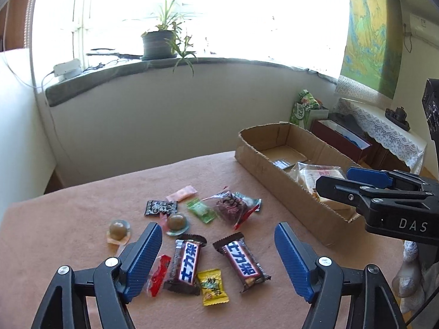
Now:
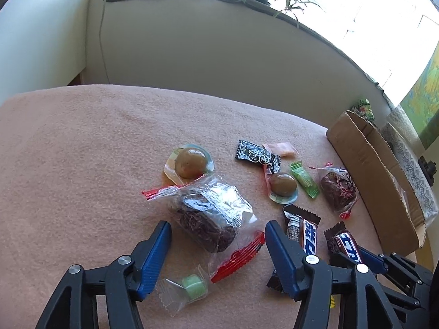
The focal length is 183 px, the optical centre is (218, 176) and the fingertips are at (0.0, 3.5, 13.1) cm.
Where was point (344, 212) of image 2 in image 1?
[235, 225]
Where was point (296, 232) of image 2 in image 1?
[178, 252]
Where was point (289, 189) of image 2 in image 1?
[180, 224]
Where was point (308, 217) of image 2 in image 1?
[196, 239]
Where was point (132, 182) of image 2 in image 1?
[91, 245]
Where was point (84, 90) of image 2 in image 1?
[56, 196]
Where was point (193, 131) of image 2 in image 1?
[119, 206]
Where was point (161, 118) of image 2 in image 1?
[101, 204]
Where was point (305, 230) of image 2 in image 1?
[186, 249]
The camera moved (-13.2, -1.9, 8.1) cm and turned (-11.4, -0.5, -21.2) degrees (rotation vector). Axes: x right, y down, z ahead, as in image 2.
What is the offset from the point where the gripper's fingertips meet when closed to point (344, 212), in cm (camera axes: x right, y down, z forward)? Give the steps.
In image 1: (235, 225)
Lens distortion: too large to triangulate
Depth by eye ≈ 16.6 cm
Right of the camera ≈ 14.0 cm
Down from the camera ≈ 4.0 cm
From the fingertips = (right, down, depth) − fingertips = (14.0, 4.0, 16.6) − (0.0, 3.5, 13.1) = (14.0, 0.5, 3.5) cm
Would closing now pinch that exact spot? no
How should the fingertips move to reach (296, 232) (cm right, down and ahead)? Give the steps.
In image 1: (178, 252)
Lens distortion: too large to triangulate
Depth by eye ≈ 13.4 cm
Right of the camera ≈ 6.3 cm
Down from the camera ≈ 4.5 cm
From the fingertips = (right, down, depth) − fingertips = (6.3, 4.5, 13.4) − (0.0, 3.5, 13.1) = (6.3, 1.0, 0.3) cm
Would closing now pinch that exact spot? no
